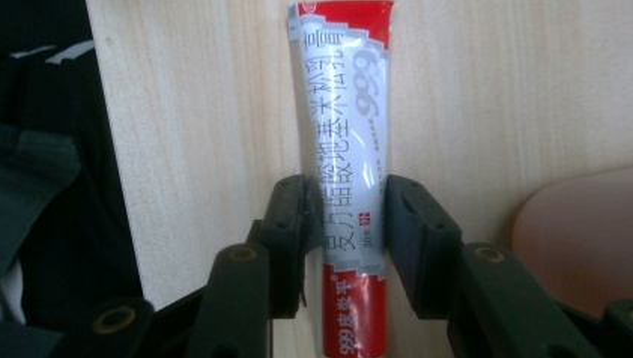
Check which of the surface at x=211, y=47 and the surface at x=77, y=298 is farther from the camera. Return JSON. -> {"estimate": "surface at x=77, y=298"}
how far away is the surface at x=498, y=220 from the camera in this shot
[mm] Return JSON. -> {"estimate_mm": 120}
Along the viewing direction, how far away is the surface at x=501, y=75? [mm] Return JSON. -> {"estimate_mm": 114}
Tell me the distance from the viewpoint to the surface at x=239, y=188. [mm] Return JSON. -> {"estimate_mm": 111}
